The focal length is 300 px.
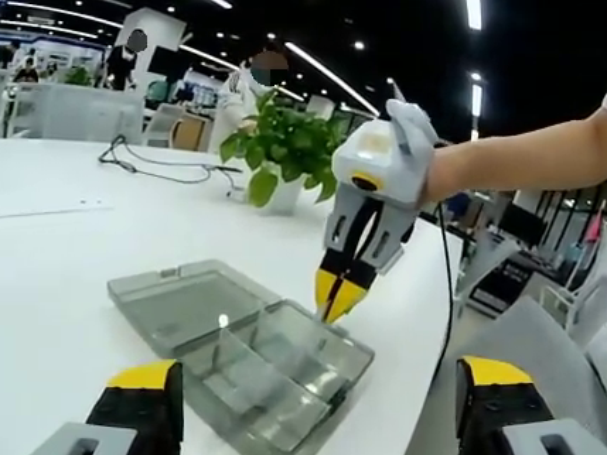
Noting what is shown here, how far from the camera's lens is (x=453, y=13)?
2.33 meters

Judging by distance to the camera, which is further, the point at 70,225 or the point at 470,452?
the point at 70,225

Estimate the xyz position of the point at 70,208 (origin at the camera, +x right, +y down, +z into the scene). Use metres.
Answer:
(-0.404, -0.035, 0.398)

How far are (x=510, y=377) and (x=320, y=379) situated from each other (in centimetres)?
23.1

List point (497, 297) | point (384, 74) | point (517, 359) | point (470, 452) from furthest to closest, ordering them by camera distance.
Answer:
1. point (384, 74)
2. point (497, 297)
3. point (517, 359)
4. point (470, 452)

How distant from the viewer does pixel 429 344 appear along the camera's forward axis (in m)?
0.41

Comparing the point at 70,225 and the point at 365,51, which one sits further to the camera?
the point at 365,51

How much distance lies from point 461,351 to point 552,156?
28.0 cm

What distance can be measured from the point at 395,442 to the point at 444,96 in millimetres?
5348

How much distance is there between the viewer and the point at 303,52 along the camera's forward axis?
4589mm

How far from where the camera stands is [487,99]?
3745 mm

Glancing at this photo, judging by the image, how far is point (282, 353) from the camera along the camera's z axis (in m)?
0.30

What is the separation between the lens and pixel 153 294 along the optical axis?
0.900 feet

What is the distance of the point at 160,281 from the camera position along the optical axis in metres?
0.30

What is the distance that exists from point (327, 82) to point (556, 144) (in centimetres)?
580.5

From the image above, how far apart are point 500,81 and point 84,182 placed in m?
4.56

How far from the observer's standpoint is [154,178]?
2.328 feet

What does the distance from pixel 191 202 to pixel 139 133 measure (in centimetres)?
69.2

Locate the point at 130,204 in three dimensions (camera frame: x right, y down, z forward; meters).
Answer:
(-0.337, -0.047, 0.512)

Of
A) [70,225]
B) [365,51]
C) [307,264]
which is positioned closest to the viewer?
[70,225]

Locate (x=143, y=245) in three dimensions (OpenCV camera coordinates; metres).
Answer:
(-0.239, 0.025, 0.400)

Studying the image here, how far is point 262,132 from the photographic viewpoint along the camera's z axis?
0.72 metres

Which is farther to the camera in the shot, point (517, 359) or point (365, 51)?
point (365, 51)
